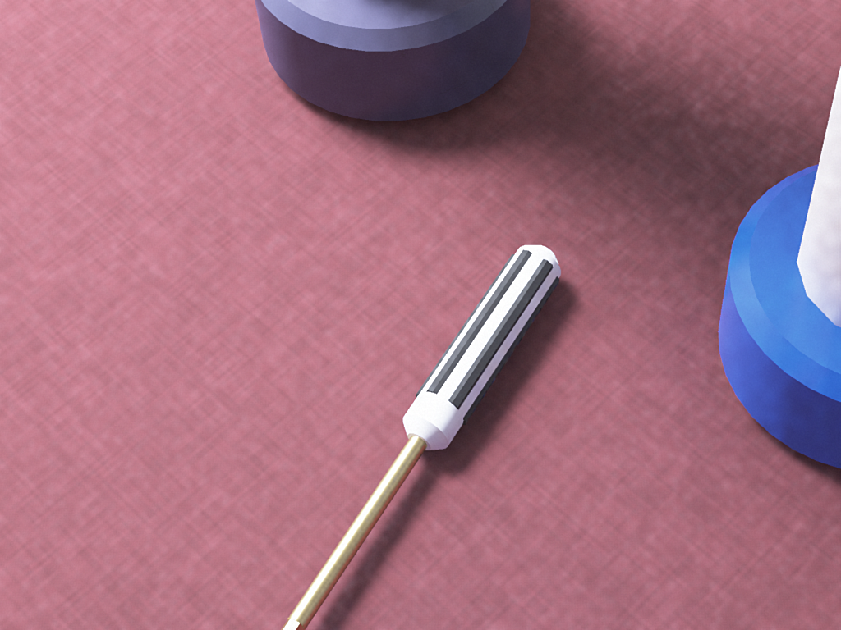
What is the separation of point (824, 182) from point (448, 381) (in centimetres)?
9.9

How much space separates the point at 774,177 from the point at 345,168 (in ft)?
0.371

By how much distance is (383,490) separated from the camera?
36.5 centimetres

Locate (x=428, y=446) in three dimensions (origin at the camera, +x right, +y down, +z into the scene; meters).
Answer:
(0.002, 0.031, 0.374)

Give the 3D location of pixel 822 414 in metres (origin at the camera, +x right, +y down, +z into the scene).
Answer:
(0.088, 0.022, 0.353)

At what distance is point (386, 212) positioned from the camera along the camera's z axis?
422 mm

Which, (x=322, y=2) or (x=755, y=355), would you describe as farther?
(x=322, y=2)

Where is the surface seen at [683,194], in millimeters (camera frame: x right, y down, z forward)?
(69, -32, 419)

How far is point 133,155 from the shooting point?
43.8 centimetres

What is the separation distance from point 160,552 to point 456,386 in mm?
78

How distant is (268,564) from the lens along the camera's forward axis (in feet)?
1.202

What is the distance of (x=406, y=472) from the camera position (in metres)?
0.369

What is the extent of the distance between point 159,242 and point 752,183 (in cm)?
15.5

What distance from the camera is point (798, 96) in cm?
43.5

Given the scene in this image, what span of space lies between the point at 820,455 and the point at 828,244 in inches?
2.16

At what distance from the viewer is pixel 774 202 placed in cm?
37.2

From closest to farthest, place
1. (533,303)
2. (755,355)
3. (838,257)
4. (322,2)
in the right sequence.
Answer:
(838,257)
(755,355)
(533,303)
(322,2)

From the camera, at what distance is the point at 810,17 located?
45.1cm

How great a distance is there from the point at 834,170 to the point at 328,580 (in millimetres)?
139

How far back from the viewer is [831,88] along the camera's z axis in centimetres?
43.6

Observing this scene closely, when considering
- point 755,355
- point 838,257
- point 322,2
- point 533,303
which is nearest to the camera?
point 838,257

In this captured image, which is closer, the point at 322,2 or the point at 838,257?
the point at 838,257
